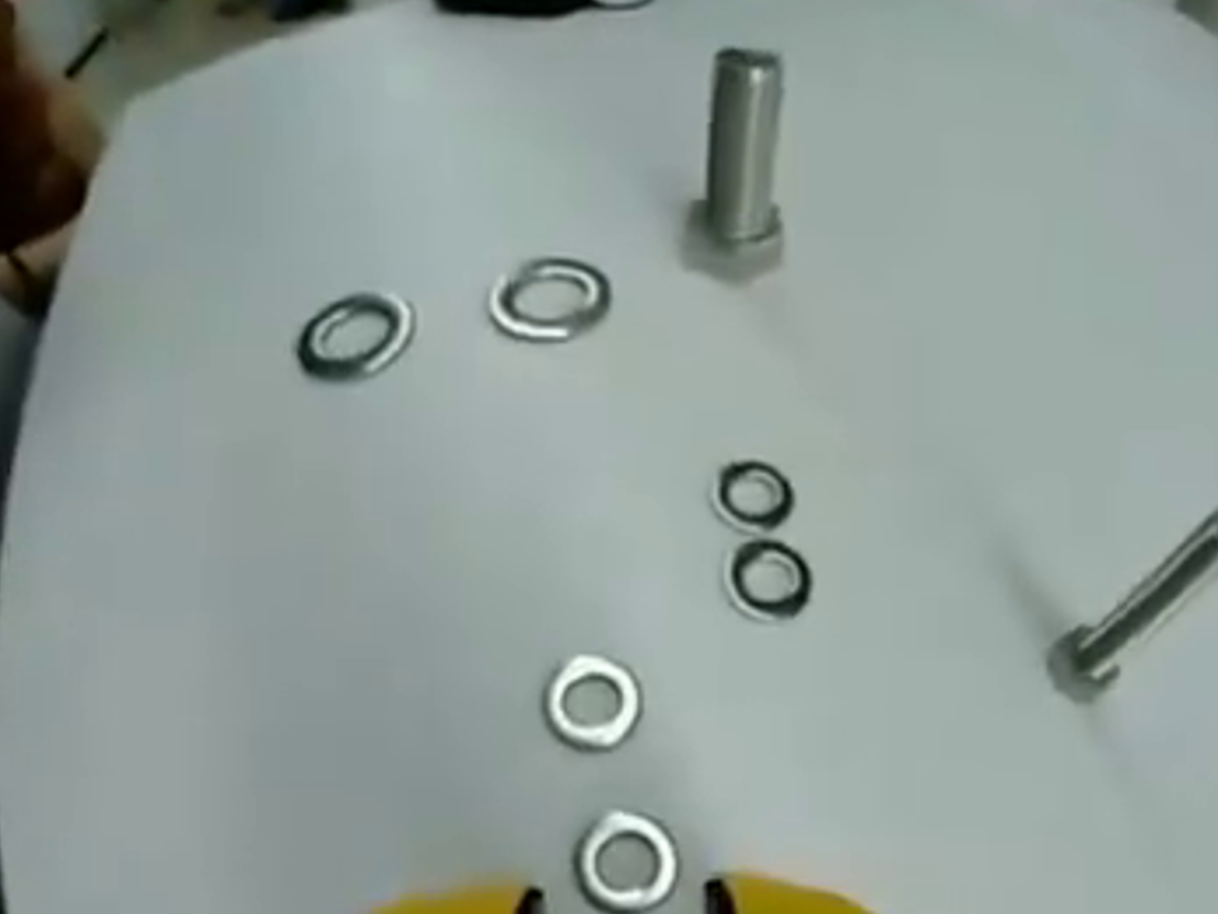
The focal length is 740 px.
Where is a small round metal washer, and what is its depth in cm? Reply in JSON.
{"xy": [624, 901], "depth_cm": 12.4}
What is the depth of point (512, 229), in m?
0.227
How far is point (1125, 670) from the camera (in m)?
0.139
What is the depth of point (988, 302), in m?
0.201
